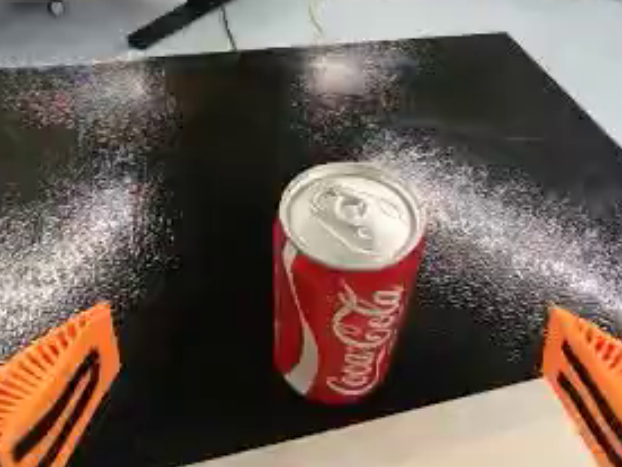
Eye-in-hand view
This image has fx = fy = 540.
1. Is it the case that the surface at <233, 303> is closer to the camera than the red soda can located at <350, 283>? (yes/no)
no
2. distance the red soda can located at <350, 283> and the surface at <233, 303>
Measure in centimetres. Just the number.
12
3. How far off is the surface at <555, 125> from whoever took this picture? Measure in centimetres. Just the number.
42
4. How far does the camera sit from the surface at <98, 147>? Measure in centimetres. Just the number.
38
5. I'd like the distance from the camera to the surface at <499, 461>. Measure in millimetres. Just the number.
249
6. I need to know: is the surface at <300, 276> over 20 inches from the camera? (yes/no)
no
